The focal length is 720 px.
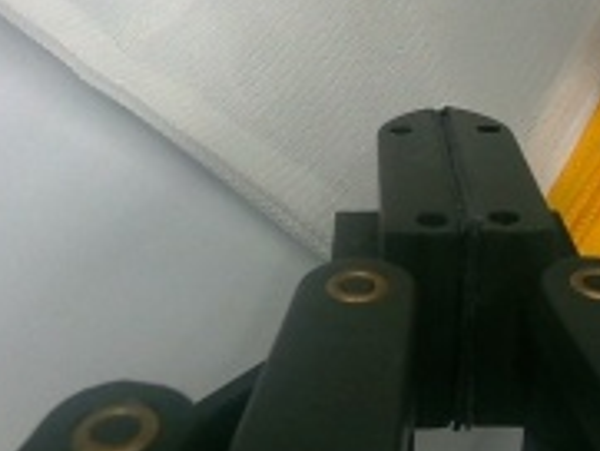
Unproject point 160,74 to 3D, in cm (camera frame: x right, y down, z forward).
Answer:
(-2.2, -2.5, 12.1)

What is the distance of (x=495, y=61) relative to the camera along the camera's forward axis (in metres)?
0.119

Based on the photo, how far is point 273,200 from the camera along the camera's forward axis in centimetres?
11.1

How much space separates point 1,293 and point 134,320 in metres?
0.020

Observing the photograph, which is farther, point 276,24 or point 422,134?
point 276,24

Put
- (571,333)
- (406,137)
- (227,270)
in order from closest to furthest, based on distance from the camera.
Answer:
(571,333), (406,137), (227,270)

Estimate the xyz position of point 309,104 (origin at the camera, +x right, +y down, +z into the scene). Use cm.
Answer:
(0.2, -2.0, 11.8)

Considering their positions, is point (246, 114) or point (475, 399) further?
point (246, 114)

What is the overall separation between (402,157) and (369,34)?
5.2 centimetres

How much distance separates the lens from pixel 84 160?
0.118 meters

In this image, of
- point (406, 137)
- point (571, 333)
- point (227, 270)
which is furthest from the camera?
point (227, 270)

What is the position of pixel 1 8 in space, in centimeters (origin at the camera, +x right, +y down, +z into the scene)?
(-5.0, -3.7, 12.8)

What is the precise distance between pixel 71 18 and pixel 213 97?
0.096 feet

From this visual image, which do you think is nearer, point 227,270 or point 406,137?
point 406,137

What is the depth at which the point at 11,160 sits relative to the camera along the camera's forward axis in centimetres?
11.8

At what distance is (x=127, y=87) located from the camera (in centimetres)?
12.0

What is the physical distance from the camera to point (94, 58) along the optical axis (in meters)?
0.123

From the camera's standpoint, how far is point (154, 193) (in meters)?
0.114

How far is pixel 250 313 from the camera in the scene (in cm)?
10.5

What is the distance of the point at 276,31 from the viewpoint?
124mm

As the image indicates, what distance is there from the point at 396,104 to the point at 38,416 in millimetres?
69

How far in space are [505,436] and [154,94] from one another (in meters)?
0.075
